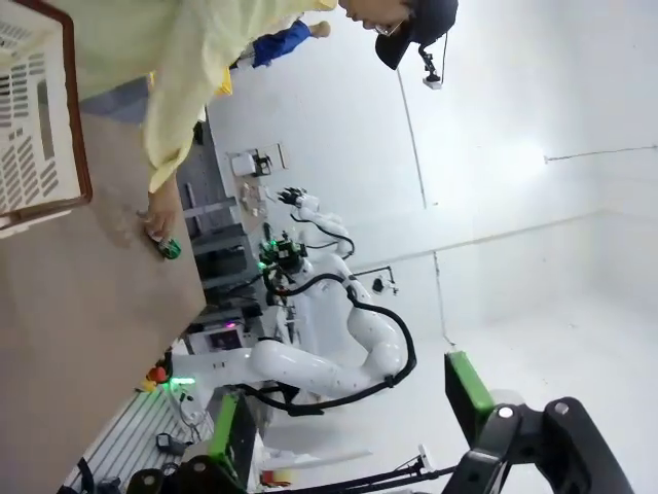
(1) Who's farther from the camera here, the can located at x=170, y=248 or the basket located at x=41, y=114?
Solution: the can
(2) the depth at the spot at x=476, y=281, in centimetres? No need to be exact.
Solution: 457 cm
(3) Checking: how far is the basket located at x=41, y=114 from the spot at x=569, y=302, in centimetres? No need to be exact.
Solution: 567 cm
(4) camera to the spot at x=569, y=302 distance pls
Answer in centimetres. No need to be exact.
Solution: 450 cm
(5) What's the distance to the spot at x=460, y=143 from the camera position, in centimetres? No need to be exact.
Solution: 420 cm
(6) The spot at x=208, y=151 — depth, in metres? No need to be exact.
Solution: 4.13 m
